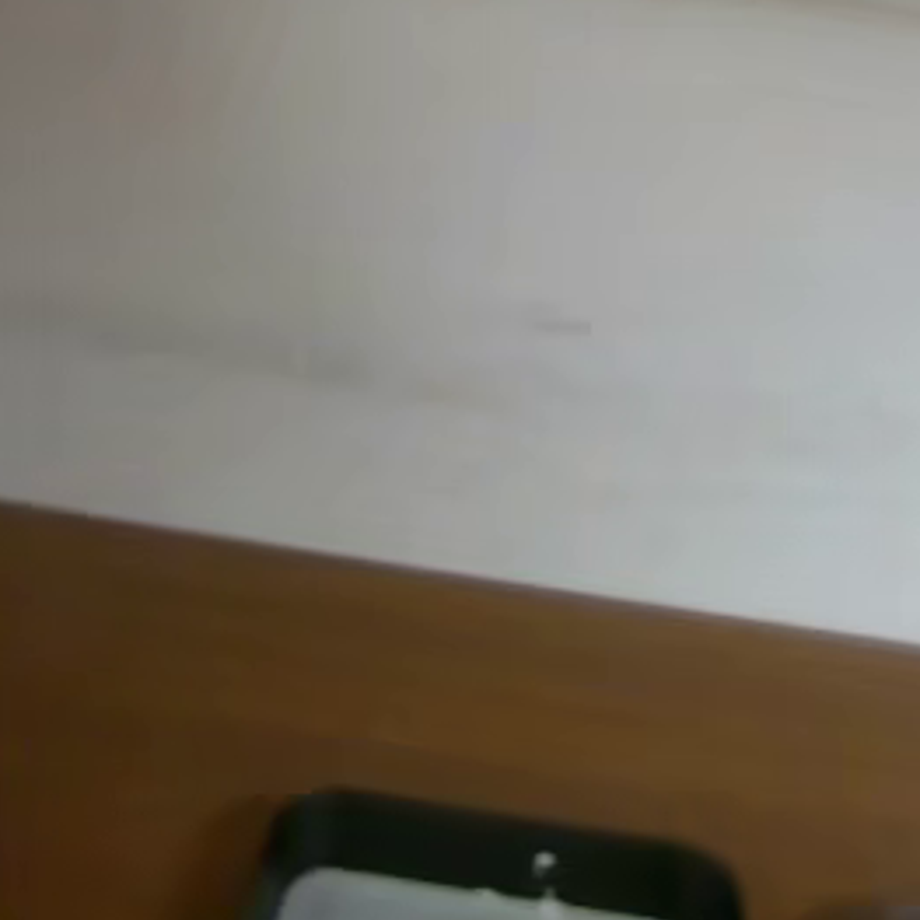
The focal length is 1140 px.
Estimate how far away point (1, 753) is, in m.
0.512
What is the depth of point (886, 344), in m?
0.614
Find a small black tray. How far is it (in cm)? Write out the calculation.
Position in the image: (351, 830)
Opposite edges: (264, 862), (718, 862)
Apparent size = 718 - 264 = 454 px
Actual size ≈ 18.0 cm
Distance = focal length * actual size / apparent size = 1140 * 18.0 / 454 = 45.2 cm
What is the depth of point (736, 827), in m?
0.523
